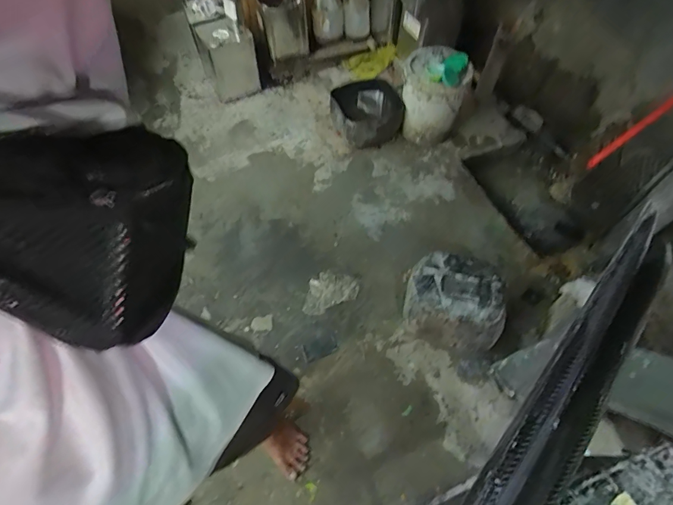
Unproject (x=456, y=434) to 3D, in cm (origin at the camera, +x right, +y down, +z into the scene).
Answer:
(35.9, 54.2, 116.5)

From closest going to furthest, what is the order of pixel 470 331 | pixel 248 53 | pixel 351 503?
pixel 351 503 → pixel 470 331 → pixel 248 53

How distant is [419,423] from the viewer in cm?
120.5

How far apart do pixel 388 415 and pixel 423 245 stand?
0.633 m

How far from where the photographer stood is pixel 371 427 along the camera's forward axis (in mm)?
1212

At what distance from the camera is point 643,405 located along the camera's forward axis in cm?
90.3

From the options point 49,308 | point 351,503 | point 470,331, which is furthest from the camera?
point 470,331

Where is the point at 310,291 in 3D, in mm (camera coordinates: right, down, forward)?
(-95, 143, 1430)

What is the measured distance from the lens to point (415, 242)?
5.045 ft

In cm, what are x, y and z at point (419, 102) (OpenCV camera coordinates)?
(33.1, -59.7, 155.9)

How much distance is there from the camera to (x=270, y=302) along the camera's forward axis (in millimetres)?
1407

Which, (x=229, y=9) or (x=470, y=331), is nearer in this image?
(x=470, y=331)

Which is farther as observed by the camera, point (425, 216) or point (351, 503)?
point (425, 216)

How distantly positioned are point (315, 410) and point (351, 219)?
76.4 centimetres

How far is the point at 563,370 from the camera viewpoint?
382 millimetres

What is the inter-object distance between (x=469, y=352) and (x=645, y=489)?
38.03 inches

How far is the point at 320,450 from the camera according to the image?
1167 mm

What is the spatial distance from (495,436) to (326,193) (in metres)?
1.089

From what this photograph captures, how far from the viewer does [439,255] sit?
4.220ft

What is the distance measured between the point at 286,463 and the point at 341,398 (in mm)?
252

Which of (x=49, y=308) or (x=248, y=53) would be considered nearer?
(x=49, y=308)

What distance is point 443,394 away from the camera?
1.239m

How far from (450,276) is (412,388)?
385 mm
